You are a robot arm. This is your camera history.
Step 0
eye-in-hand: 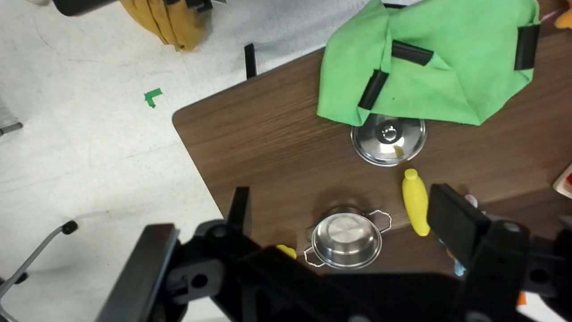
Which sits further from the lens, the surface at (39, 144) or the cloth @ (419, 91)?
The surface at (39, 144).
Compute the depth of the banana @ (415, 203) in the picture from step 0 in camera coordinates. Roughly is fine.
443 millimeters.
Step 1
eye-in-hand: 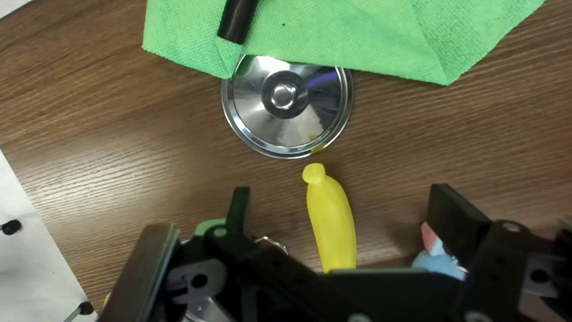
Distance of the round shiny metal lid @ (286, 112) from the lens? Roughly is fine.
243 millimeters.
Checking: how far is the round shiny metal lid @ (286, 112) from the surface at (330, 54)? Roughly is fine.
52 millimeters.
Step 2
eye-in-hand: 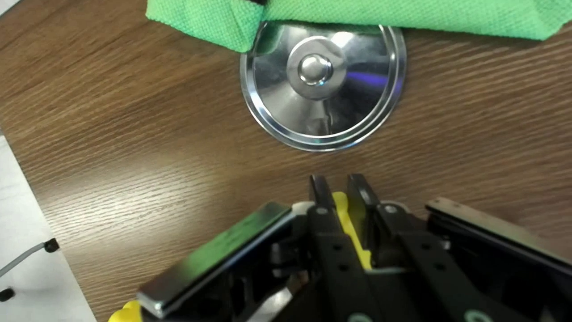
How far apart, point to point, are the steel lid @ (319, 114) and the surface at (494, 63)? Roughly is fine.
93 millimeters.
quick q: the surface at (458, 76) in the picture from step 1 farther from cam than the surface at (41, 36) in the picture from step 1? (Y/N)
N.
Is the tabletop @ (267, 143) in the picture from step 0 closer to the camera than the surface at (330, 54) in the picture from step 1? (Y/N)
N.
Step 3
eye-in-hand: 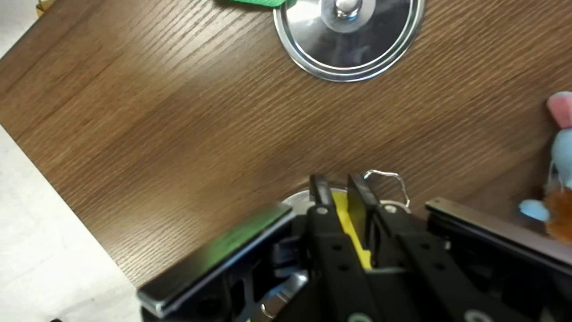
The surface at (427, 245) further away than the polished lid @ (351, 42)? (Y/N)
N.
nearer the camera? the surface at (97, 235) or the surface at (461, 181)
The surface at (461, 181).
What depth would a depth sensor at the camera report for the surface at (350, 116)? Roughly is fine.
232 millimeters.
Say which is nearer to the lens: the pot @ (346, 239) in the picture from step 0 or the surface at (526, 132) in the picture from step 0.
The surface at (526, 132) in the picture from step 0.
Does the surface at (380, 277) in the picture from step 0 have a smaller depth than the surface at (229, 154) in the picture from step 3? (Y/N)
Y.
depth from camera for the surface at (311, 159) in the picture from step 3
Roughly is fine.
243 millimeters.
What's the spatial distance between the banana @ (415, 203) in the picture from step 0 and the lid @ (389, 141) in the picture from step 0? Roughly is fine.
92 millimeters.
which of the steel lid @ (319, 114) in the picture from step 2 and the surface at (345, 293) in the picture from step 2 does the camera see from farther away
The steel lid @ (319, 114) in the picture from step 2.
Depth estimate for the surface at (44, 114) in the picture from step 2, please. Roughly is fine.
267 millimeters.
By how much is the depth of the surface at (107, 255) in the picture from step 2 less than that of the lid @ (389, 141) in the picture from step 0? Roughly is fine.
153 millimeters.
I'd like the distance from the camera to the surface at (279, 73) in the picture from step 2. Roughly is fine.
199 millimeters.
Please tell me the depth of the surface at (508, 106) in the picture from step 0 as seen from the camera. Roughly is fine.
405 millimeters.
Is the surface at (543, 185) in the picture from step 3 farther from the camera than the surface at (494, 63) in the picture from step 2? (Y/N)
Y.
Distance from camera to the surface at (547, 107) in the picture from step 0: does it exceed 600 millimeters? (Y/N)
N.
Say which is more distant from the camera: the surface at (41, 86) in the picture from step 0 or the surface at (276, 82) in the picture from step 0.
The surface at (41, 86) in the picture from step 0.
